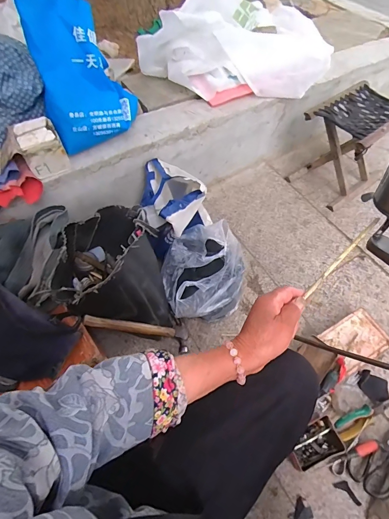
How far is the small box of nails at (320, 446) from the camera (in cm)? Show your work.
Endpoints: (289, 459), (338, 434)
True size ≈ 12.5 cm
Size in pixels = √((338 − 289)² + (459 − 434)²) = 55 px
Focal length ≈ 310 px
Distance = focal length × true size ÷ size in pixels = 310 × 12.5 ÷ 55 = 70.5 cm
